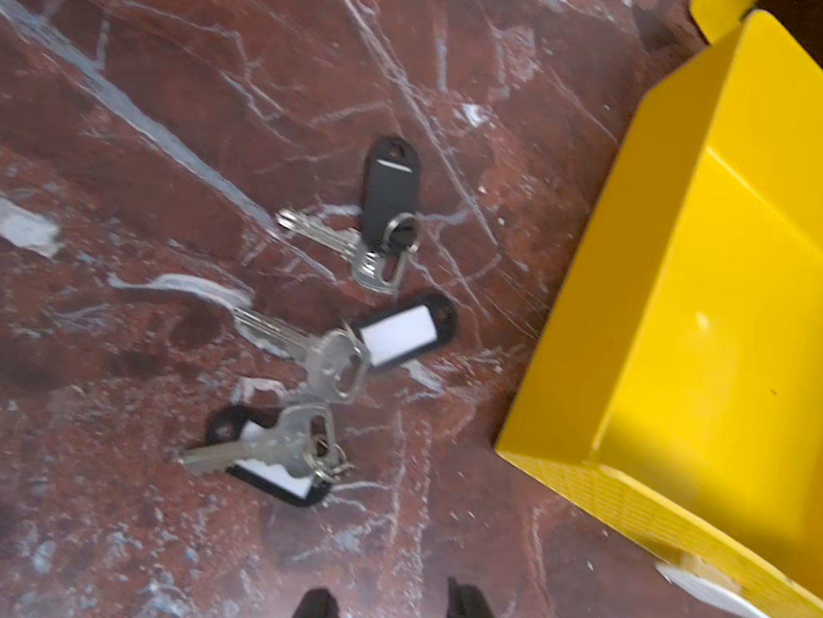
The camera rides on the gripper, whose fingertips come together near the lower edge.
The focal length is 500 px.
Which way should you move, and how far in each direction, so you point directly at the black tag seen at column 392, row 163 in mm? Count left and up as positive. (+0, +53)
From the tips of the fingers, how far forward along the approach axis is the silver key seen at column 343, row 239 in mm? 129
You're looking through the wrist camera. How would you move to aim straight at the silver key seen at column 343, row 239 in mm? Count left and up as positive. (+19, +29)
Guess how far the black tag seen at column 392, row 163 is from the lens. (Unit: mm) 207
